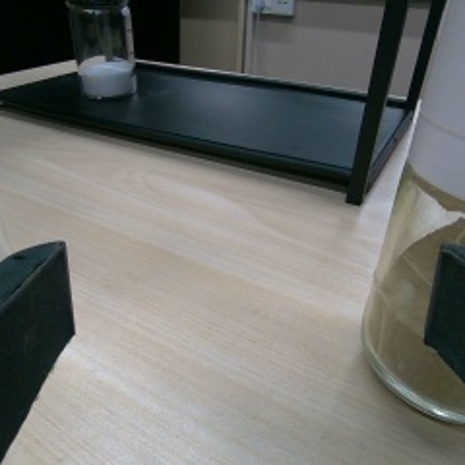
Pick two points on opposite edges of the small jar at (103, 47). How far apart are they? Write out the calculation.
Physical size ≈ 5.7 cm
Edge pixels: (75, 50), (132, 45)
Size in pixels = sqrt((132 - 75)^2 + (50 - 45)^2) = 57 px
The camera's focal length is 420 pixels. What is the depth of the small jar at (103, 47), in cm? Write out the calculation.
Distance from the camera = focal length * physical size / size in pixels = 420 * 5.7 / 57 = 42.0 cm
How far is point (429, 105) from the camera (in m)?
0.114
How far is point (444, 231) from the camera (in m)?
0.114
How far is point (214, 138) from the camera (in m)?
0.341
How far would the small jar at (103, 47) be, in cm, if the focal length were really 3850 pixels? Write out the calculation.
Distance from the camera = focal length * physical size / size in pixels = 3850 * 5.7 / 57 = 385.0 cm
